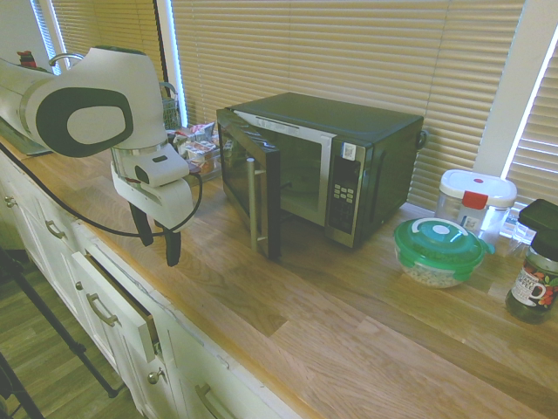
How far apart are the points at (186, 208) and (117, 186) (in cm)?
18.2
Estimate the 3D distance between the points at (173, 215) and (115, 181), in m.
0.183
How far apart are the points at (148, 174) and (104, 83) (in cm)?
12.5
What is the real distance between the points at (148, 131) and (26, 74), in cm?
16.1
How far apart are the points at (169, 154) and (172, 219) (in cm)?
9.8
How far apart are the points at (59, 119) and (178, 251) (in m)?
0.281
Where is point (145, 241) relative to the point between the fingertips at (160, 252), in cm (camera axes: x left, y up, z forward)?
3.4, 2.0, 1.3
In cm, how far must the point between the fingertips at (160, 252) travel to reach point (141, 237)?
4.8
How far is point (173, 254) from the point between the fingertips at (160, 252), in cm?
5.7
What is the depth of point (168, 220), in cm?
51.6
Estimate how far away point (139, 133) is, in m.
0.485
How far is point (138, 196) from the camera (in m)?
0.565
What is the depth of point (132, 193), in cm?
57.7
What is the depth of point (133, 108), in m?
0.462
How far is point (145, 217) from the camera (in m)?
0.629
